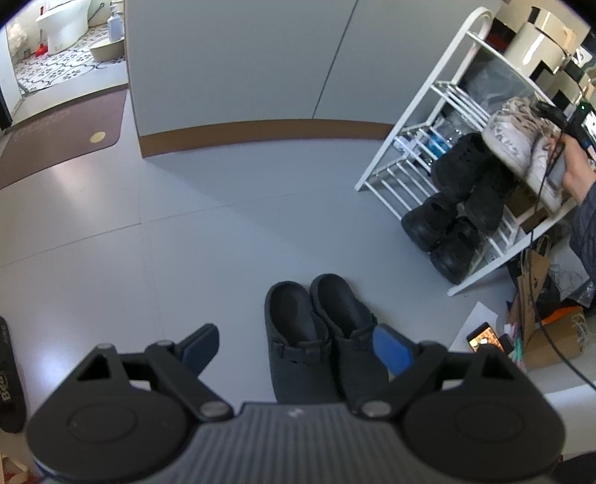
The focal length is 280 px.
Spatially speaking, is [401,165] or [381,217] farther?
[401,165]

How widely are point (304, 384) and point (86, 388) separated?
43.4 centimetres

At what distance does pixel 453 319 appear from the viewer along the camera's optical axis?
0.663 m

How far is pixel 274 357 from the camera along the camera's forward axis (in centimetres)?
47.3

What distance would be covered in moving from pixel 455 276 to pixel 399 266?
154mm

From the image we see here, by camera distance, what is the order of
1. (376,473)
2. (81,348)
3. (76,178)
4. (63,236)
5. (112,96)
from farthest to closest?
(112,96) > (76,178) > (63,236) > (81,348) > (376,473)

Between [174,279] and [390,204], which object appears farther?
[390,204]

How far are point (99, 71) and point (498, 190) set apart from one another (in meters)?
1.594

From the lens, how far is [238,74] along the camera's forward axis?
52.4 centimetres

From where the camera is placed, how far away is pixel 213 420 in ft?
0.189

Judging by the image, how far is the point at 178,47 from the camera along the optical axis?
0.401 metres

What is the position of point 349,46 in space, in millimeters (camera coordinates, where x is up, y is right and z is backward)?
(541, 134, -524)

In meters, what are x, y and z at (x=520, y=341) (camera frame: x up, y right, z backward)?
(-0.269, 0.764, -0.675)

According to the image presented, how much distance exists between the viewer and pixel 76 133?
632 mm

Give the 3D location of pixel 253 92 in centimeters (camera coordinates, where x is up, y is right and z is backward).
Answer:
(42.5, -10.6, -58.6)

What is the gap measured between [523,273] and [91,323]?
45.76 inches

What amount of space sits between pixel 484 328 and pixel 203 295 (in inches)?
28.12

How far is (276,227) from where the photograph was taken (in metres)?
0.650

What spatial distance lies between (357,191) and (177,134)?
0.529 metres

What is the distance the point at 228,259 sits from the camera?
0.585m

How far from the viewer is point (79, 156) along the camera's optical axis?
0.599m

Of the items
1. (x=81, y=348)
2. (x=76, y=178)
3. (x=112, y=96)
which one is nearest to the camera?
(x=81, y=348)

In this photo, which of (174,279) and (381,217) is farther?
(381,217)
